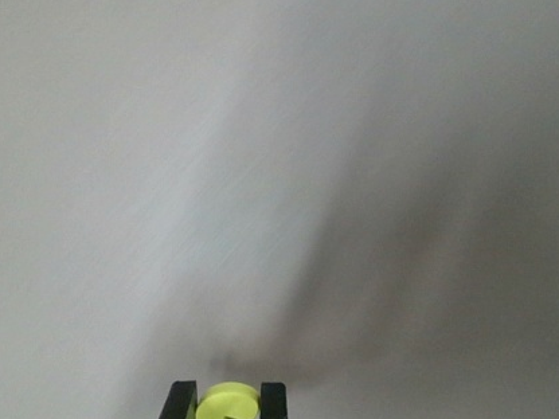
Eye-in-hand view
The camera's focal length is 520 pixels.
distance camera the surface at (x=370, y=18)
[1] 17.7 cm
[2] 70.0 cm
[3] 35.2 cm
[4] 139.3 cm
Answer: [1]
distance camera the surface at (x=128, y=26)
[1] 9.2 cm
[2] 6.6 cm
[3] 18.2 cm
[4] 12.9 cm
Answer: [3]
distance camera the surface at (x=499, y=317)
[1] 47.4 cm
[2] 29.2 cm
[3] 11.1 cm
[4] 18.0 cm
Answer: [4]
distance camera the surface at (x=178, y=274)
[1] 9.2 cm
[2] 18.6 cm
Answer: [2]
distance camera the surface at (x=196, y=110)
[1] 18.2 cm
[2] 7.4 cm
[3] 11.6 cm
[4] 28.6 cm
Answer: [1]
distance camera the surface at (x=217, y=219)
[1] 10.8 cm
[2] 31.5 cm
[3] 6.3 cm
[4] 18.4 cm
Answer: [4]
